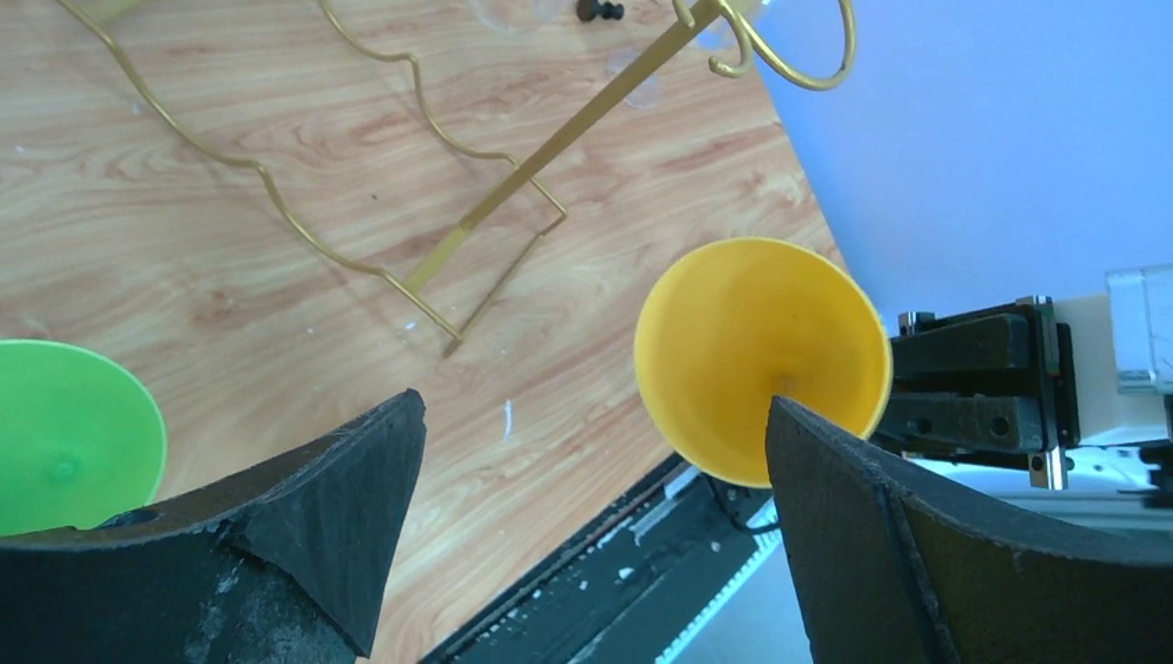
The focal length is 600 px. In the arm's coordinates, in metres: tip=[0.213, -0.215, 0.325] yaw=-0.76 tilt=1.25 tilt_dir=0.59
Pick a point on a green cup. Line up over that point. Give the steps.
Green cup: pixel (58, 428)
Where the gripper would land: (335, 473)
Offset right in the image ≈ -0.144 m
Offset up in the image ≈ 0.015 m
Image right, in the arm's axes = (cos(yaw), sin(yaw)) = (cos(-0.76), sin(-0.76)) = (0.725, -0.689)
Image up, in the arm's axes = (-sin(yaw), cos(yaw)) = (0.689, 0.725)
Move = offset right × image right + offset up × image up = -0.144 × (0.725, -0.689) + 0.015 × (0.689, 0.725) = (-0.094, 0.110) m
New position = tip + move = (0.213, -0.215) + (-0.094, 0.110) = (0.119, -0.105) m
Distance to move = √((-0.094)² + 0.110²) = 0.145 m
Lined up before the move (within 0.02 m)? 0.145 ≥ 0.02, so no
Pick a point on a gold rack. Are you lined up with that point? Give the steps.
Gold rack: pixel (641, 69)
Where the gripper would land: (335, 473)
Offset right in the image ≈ 0.059 m
Offset up in the image ≈ 0.169 m
Image right, in the arm's axes = (cos(yaw), sin(yaw)) = (cos(-0.76), sin(-0.76)) = (0.725, -0.689)
Image up, in the arm's axes = (-sin(yaw), cos(yaw)) = (0.689, 0.725)
Move = offset right × image right + offset up × image up = 0.059 × (0.725, -0.689) + 0.169 × (0.689, 0.725) = (0.159, 0.082) m
New position = tip + move = (0.213, -0.215) + (0.159, 0.082) = (0.372, -0.133) m
Distance to move = √(0.159² + 0.082²) = 0.179 m
Lined up (within 0.02 m)? 0.179 ≥ 0.02, so no
